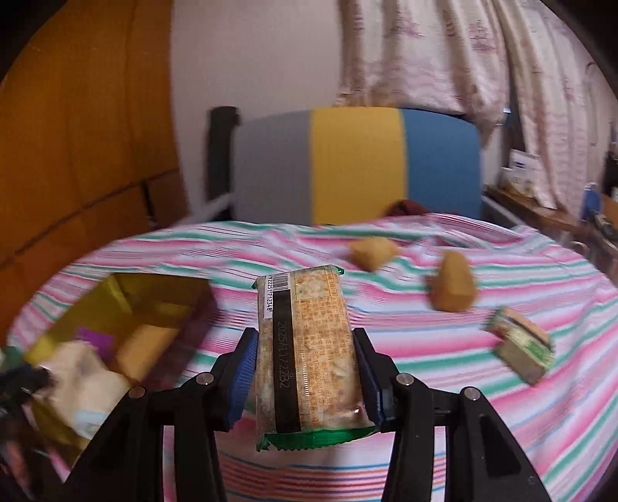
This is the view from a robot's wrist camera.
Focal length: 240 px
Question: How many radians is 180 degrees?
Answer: Pi, about 3.14 rad

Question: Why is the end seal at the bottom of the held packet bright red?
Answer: It isn't red; the bottom end seal is green.

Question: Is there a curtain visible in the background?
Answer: Yes, a light patterned curtain hangs at the upper right.

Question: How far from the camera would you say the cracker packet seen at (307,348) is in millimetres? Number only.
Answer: 104

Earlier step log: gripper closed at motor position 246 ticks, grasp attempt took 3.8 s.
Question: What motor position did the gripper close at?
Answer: It closed at 246 ticks.

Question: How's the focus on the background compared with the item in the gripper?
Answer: Background is blurry, held item is sharper.

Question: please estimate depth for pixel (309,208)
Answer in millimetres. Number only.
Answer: 953

